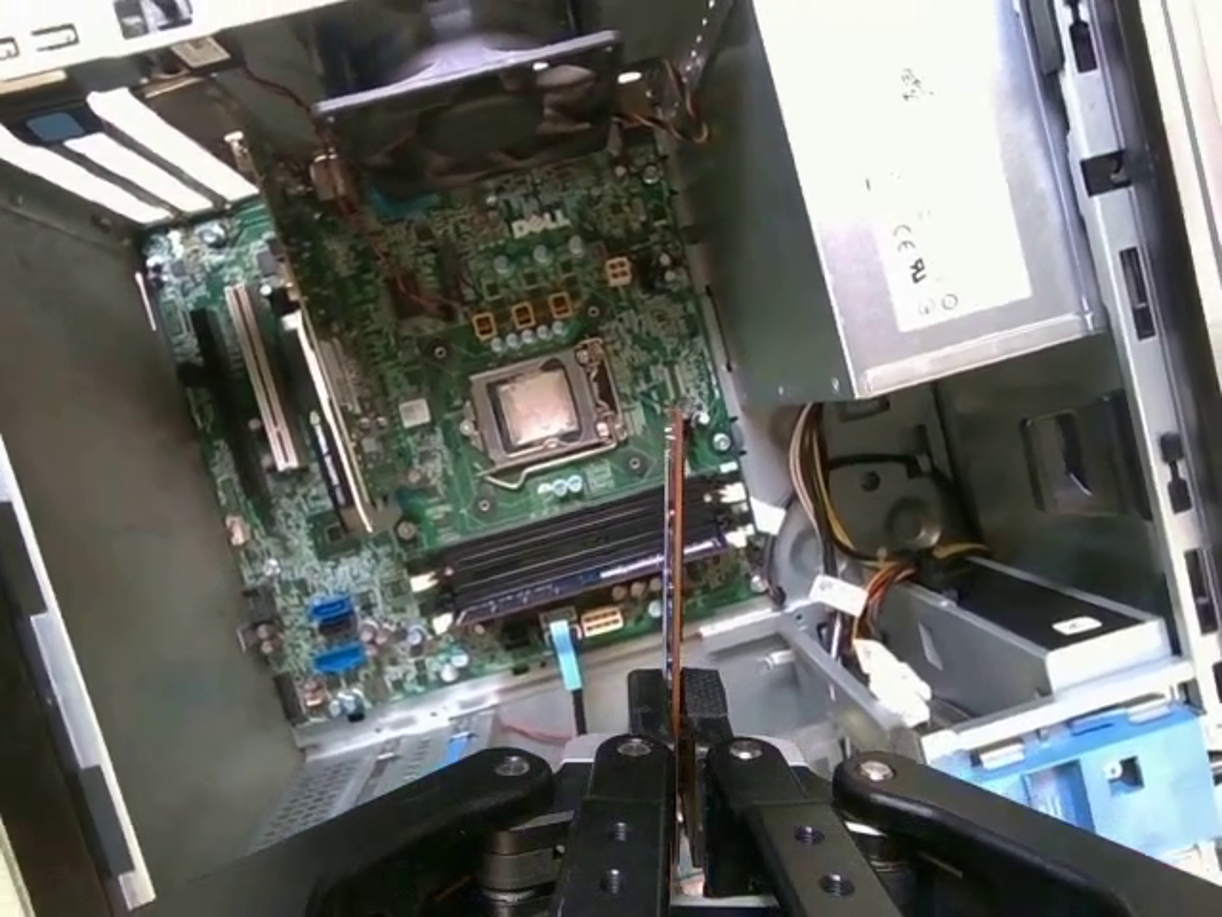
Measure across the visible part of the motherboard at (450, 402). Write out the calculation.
Actual size ≈ 24.5 cm
Edges: (208, 468), (706, 333)
Size in pixels = √((706 - 208)² + (468 - 333)²) = 516 px
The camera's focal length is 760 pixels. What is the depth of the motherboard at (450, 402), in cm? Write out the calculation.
Distance = focal length · actual size / size in pixels = 760 · 24.5 / 516 = 36.1 cm
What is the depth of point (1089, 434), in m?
0.233
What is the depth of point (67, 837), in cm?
20.6
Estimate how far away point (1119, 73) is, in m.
0.213
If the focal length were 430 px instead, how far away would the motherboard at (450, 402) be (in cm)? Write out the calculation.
Distance = focal length · actual size / size in pixels = 430 · 24.5 / 516 = 20.4 cm
